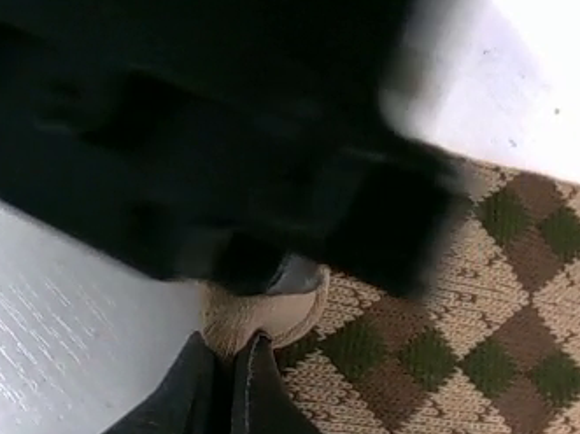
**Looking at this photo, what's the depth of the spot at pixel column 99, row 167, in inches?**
2.2 in

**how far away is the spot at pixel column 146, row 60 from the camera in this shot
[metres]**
0.051 m

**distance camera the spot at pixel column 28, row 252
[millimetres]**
148 mm

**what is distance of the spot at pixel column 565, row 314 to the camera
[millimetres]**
170 mm

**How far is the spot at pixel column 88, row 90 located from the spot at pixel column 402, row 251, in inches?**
1.1 in

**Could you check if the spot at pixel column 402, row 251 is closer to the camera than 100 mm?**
yes

